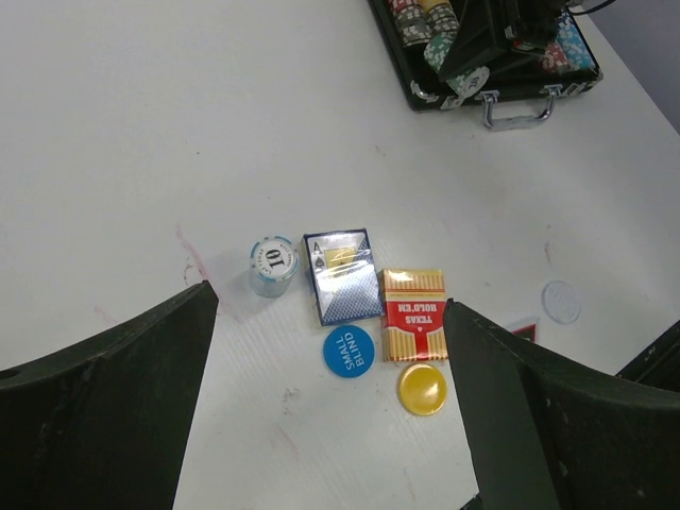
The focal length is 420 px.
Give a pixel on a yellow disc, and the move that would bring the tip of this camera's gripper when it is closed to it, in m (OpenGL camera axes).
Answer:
[422,389], offset (0.084, -0.108, -0.257)

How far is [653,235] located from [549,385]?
609 mm

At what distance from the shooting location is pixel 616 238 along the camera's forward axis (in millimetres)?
533

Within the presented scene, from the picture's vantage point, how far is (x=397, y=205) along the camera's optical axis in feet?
1.53

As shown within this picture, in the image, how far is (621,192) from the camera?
0.56m

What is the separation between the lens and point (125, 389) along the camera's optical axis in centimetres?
8.8

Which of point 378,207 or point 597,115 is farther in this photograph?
point 597,115

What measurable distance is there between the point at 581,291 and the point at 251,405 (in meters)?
0.40

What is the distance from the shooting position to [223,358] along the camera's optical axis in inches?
14.71

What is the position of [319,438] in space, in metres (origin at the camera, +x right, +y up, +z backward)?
(-0.021, -0.160, -0.372)

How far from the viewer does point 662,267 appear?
53.8 cm

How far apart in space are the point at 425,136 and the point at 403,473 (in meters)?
0.37

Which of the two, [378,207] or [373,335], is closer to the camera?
[373,335]

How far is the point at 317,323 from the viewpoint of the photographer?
404mm

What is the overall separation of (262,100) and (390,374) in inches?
12.90

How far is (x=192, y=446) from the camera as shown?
1.135ft

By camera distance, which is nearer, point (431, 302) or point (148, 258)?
point (148, 258)

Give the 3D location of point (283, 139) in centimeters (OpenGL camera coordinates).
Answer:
(-6.6, 13.2, -45.8)

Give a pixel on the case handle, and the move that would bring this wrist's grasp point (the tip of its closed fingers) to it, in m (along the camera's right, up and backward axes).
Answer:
(519, 109), offset (0.244, 0.221, -0.409)

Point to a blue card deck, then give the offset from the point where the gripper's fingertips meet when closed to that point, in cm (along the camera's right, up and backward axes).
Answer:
[343, 275], offset (0.7, 0.4, -25.5)
